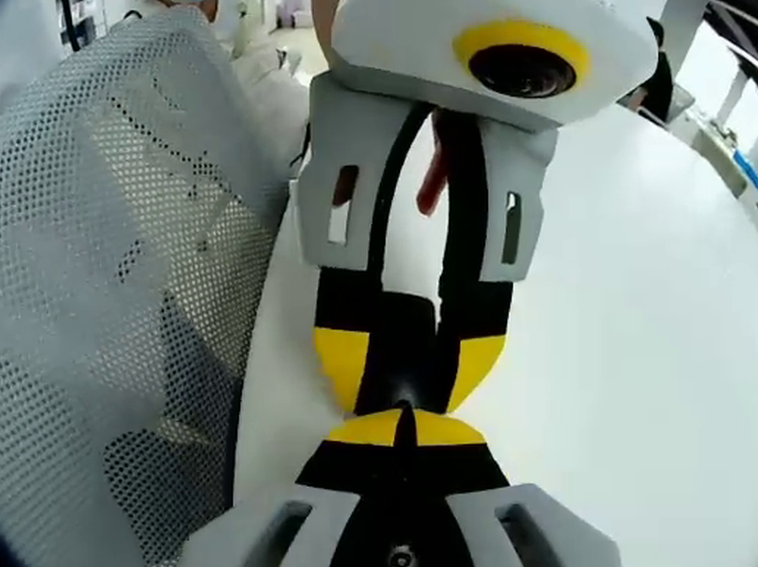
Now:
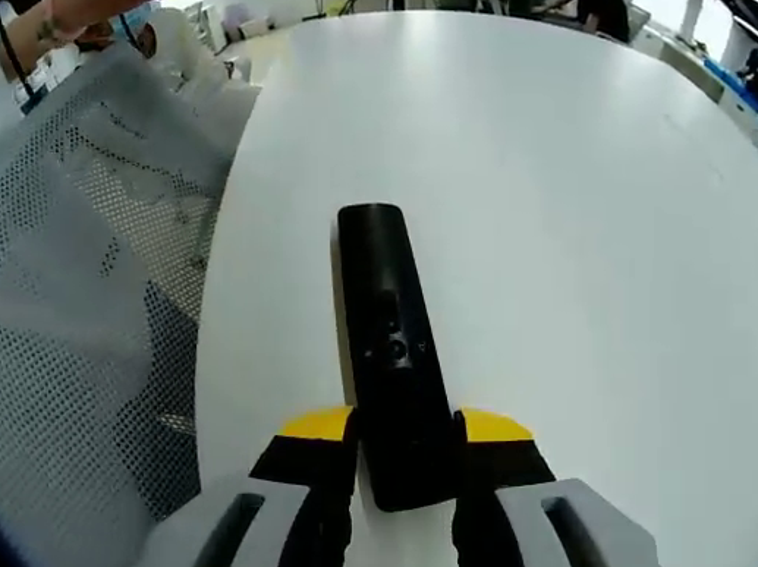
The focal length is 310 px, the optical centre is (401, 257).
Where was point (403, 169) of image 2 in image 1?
hidden
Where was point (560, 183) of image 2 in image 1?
[610, 292]
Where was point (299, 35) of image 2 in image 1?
hidden
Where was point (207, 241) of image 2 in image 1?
[253, 270]
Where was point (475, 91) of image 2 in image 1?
[545, 169]
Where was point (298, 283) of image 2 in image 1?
hidden
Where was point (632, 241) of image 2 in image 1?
[656, 356]
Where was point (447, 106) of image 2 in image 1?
hidden
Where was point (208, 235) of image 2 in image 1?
[255, 263]
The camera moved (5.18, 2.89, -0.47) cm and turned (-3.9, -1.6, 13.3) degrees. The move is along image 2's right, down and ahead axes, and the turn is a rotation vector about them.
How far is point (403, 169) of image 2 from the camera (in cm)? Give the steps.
Match in image 1: hidden, so can't triangulate
Estimated depth ~ 20.7 cm
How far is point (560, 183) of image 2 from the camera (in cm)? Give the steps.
Match in image 1: (610, 292)
Lens distortion: too large to triangulate
Estimated depth ~ 20.2 cm
